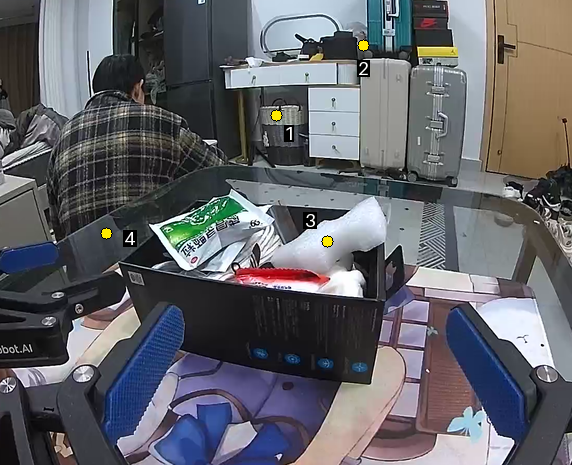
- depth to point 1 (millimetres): 2106
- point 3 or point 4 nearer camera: point 3
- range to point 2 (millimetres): 1729
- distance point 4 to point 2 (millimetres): 1912
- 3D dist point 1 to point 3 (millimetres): 2053
